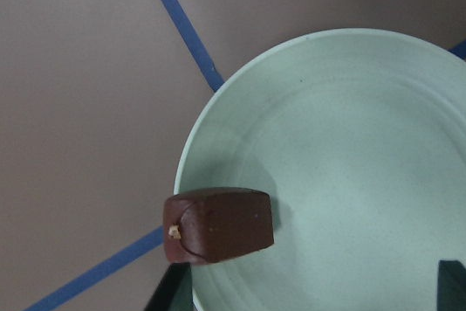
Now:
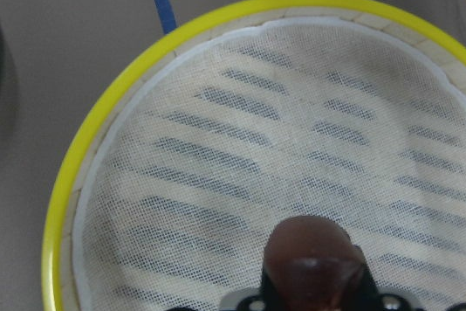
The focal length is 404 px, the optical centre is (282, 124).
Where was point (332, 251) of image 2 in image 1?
moved
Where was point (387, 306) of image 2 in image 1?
on the gripper
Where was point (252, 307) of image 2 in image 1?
on the gripper
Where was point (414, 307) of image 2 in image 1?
on the gripper
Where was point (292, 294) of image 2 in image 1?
moved
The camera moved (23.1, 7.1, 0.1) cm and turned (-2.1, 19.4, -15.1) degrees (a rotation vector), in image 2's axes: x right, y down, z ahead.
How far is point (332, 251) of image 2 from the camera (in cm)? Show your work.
In image 1: it moved, so can't triangulate
Depth ≈ 13.1 cm
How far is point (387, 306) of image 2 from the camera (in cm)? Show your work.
In image 1: it moves with the camera, so can't triangulate
Depth ≈ 11.1 cm
